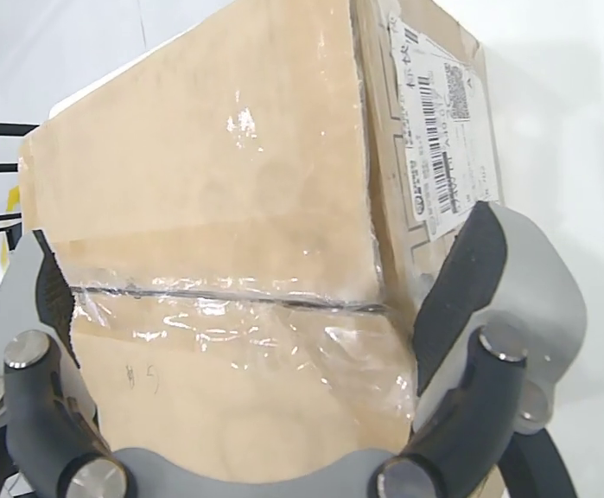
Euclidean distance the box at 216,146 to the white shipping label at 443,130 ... 10.0 cm
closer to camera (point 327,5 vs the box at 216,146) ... Point 327,5
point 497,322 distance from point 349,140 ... 7.5 cm
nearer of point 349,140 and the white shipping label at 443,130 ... Point 349,140
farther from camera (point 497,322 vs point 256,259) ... Point 256,259
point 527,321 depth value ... 8.0 cm
